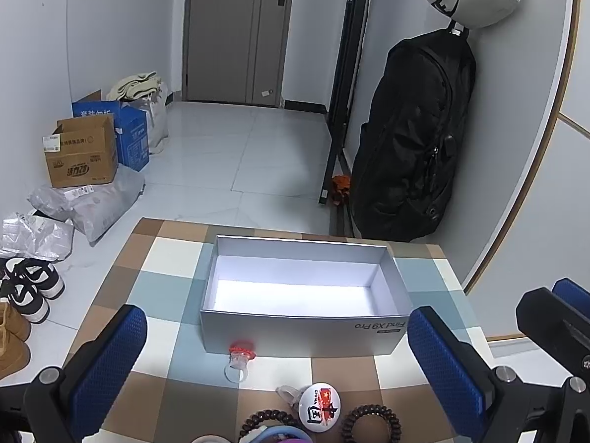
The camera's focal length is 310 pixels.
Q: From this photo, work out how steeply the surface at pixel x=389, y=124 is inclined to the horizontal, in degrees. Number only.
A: 81
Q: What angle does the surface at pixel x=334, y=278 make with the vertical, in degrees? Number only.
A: 10
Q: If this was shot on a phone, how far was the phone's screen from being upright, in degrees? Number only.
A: 35
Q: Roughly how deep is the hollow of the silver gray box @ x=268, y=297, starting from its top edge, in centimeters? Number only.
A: 5.9
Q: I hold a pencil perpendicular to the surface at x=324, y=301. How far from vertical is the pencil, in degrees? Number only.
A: 1
